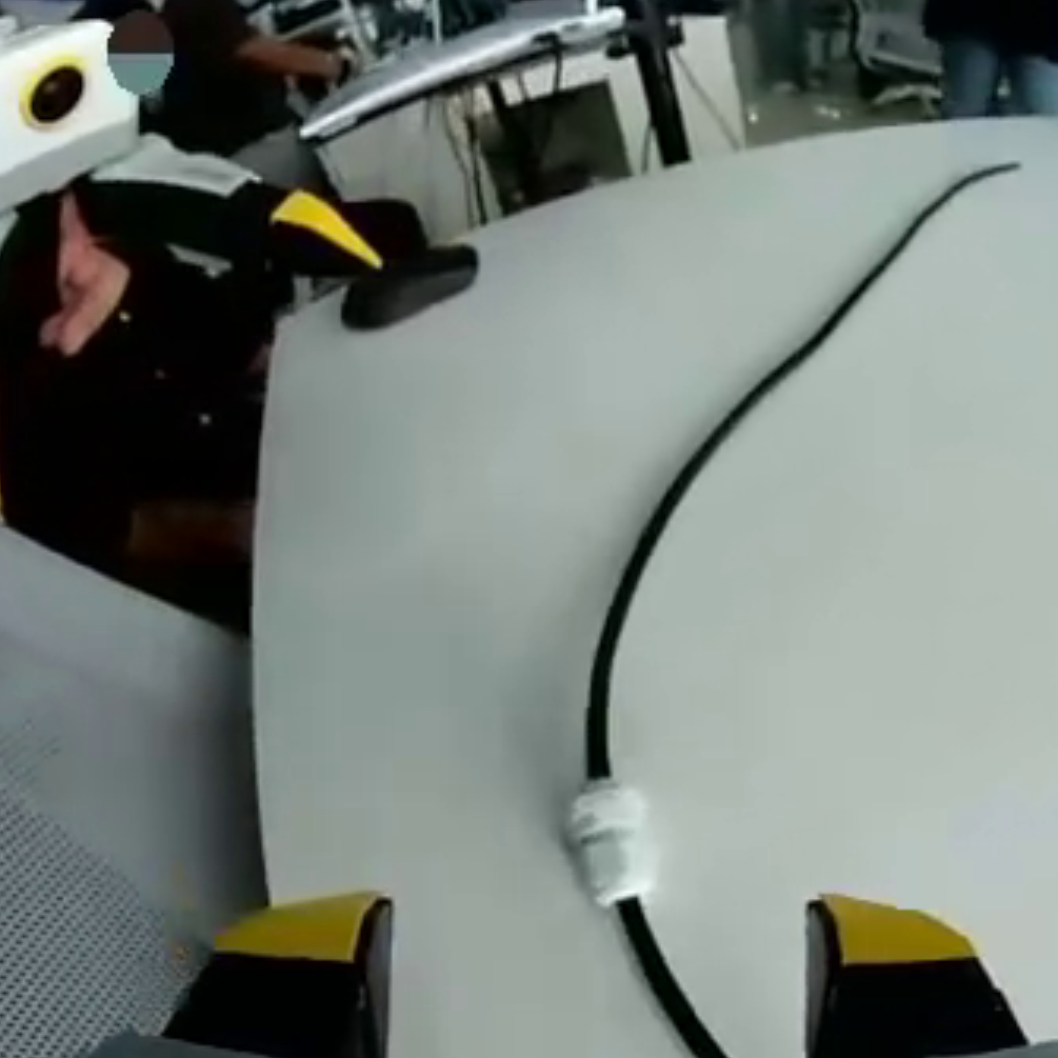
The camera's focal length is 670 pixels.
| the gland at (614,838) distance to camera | 16.0 cm |
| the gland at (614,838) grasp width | 2.0 cm |
